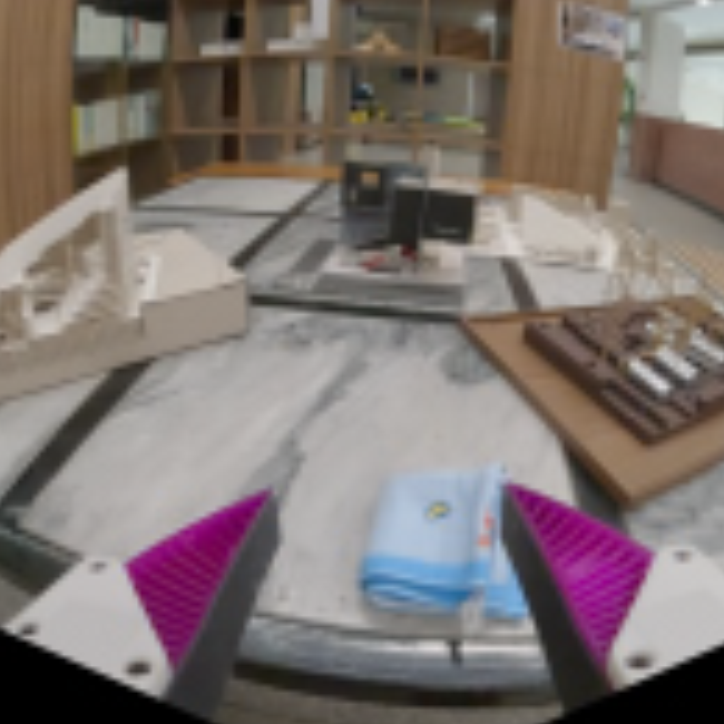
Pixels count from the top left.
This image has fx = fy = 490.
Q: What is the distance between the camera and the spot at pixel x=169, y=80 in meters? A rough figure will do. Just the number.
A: 2.6
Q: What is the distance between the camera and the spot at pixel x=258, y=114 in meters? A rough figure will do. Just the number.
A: 3.1
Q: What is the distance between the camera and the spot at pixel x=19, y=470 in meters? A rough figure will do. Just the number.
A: 0.4
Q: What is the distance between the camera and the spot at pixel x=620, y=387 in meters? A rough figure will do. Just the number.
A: 0.6
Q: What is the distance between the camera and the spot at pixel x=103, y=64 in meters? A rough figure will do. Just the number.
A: 2.0
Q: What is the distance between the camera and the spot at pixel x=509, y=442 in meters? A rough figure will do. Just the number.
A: 0.5
